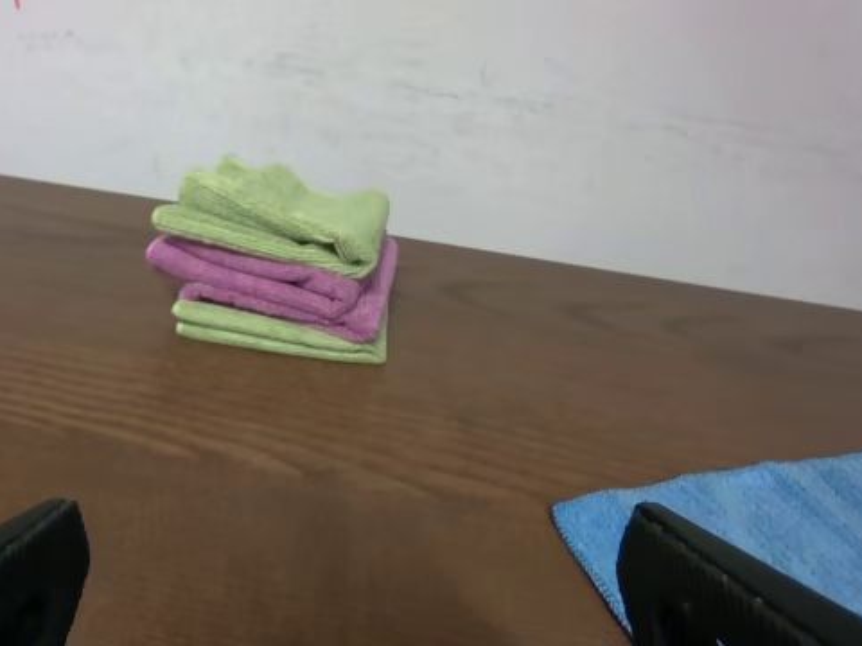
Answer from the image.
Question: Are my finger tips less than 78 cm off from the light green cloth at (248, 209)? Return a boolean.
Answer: true

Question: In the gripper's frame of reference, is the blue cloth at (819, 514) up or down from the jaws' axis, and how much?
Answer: down 18.2 cm

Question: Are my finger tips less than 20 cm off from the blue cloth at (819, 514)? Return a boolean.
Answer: false

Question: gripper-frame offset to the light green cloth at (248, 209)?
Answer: left 6.6 cm; down 3.0 cm; forward 31.2 cm

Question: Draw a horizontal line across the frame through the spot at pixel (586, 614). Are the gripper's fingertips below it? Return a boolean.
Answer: false

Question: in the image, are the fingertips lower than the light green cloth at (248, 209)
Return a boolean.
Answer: true

